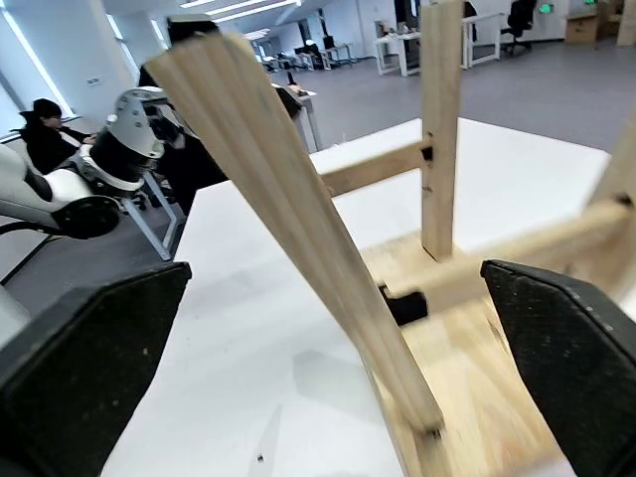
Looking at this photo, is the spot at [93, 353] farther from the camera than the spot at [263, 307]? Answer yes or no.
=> no
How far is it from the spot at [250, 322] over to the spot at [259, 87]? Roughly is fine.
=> Best guess: 295 millimeters.
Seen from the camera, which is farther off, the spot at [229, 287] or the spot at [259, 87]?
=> The spot at [229, 287] is the more distant one.
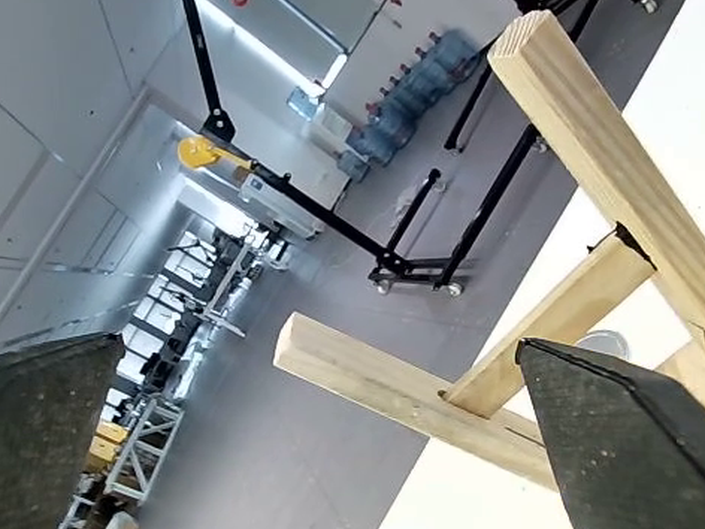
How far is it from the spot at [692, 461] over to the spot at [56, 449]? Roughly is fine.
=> Best guess: 94 millimeters.
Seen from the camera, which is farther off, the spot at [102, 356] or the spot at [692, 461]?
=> The spot at [102, 356] is the more distant one.
